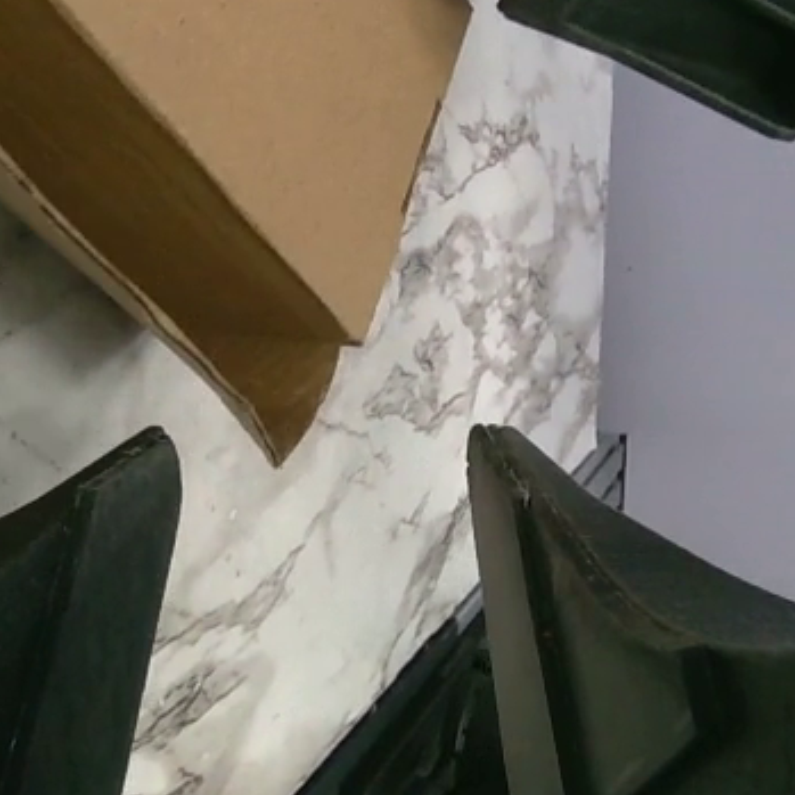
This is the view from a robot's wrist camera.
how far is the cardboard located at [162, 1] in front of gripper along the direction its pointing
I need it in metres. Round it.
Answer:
Depth-wise, along the approach, the cardboard located at [162, 1] lies in front of the fingers by 0.03 meters.
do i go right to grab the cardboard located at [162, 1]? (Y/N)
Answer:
N
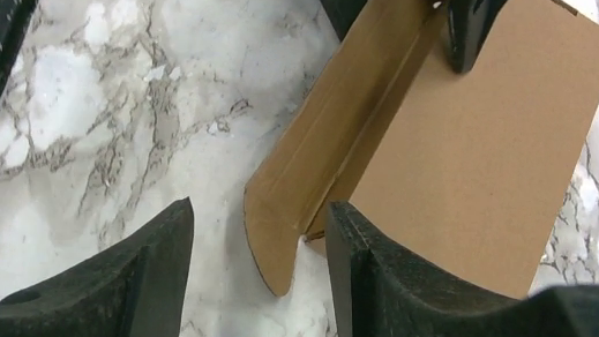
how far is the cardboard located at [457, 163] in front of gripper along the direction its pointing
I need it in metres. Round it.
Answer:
Depth-wise, along the approach, the cardboard located at [457, 163] lies in front of the fingers by 0.05 meters.
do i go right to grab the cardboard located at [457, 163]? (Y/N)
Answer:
Y
